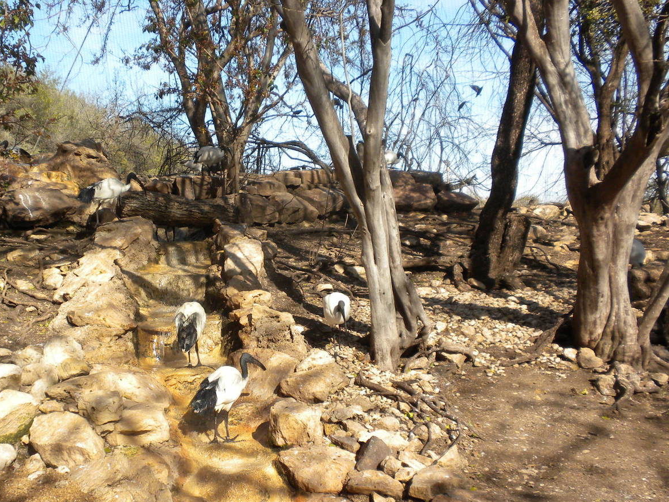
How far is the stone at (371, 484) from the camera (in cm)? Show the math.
Edge pixels: (347, 480), (404, 487)
True size ≈ 29.5 cm
Size in the image = √((404 - 347)² + (487 - 480)²) = 57 px
Focal length ≈ 970 px
Depth = focal length × true size / size in the image = 970 × 29.5 / 57 = 502.0 cm
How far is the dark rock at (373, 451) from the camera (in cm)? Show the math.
Edge pixels: (382, 440), (356, 470)
True size ≈ 20.9 cm
Size in the image = √((382 - 356)² + (470 - 440)²) = 40 px
Depth = focal length × true size / size in the image = 970 × 20.9 / 40 = 506.8 cm
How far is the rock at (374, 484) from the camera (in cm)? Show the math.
Edge pixels: (347, 479), (404, 486)
True size ≈ 29.5 cm
Size in the image = √((404 - 347)² + (486 - 479)²) = 57 px
Depth = focal length × true size / size in the image = 970 × 29.5 / 57 = 502.0 cm
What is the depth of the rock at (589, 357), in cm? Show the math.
Edge pixels: (577, 362), (605, 362)
True size ≈ 18.7 cm
Size in the image = 605 - 577 = 28 px
Depth = focal length × true size / size in the image = 970 × 18.7 / 28 = 647.8 cm
